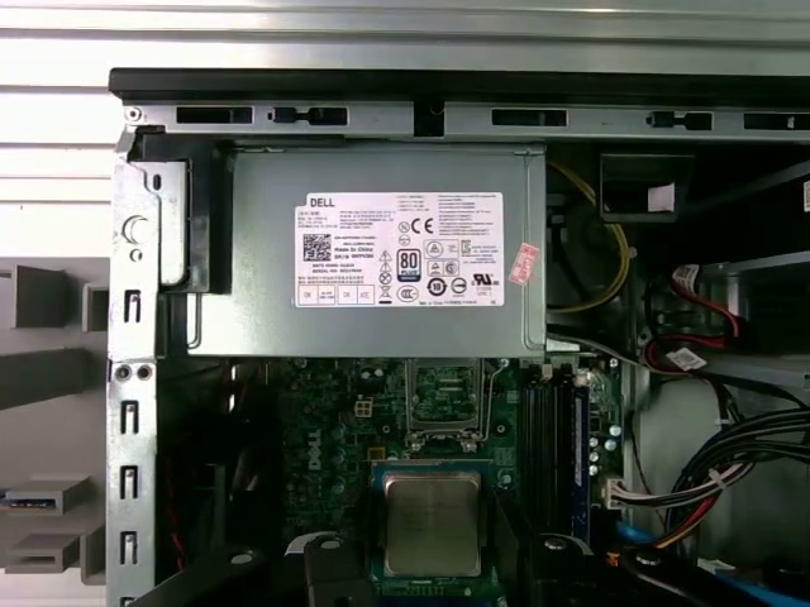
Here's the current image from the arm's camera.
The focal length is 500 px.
How far is the open socket at (446, 398) away from the cpu at (433, 521)? Round it. Spell it out. Eighteen centimetres
narrower than 7.9 centimetres, the grey power supply? Yes or no? No
Camera-to-green motherboard range? Round it. Spell it out. Thirty-two centimetres
